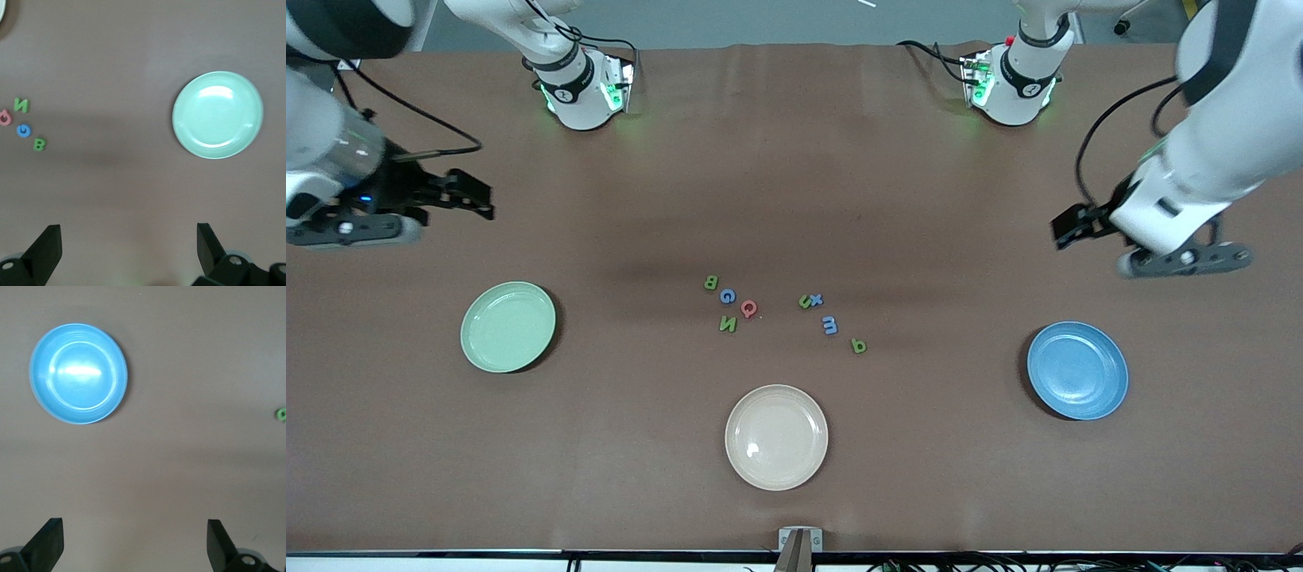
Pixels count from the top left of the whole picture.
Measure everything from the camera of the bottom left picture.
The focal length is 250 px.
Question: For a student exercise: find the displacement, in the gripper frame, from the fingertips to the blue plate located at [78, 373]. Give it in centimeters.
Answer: Left 14.2 cm, then up 17.2 cm, then forward 36.2 cm

